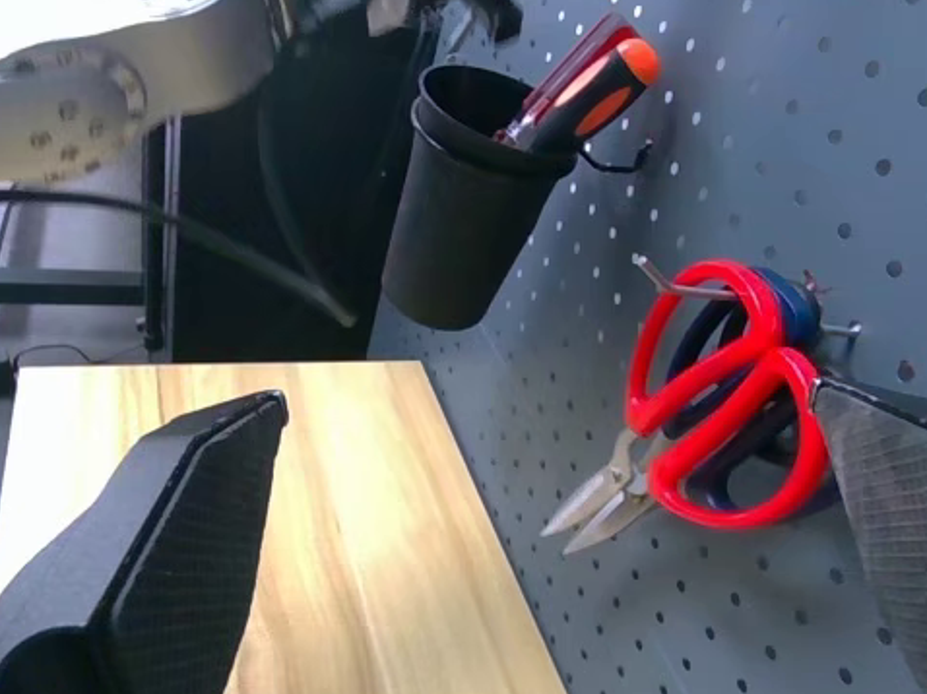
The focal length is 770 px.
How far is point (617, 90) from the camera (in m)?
0.325
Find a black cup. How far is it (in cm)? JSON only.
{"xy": [476, 192], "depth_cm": 34.4}
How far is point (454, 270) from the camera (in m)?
0.376
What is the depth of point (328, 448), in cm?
52.7
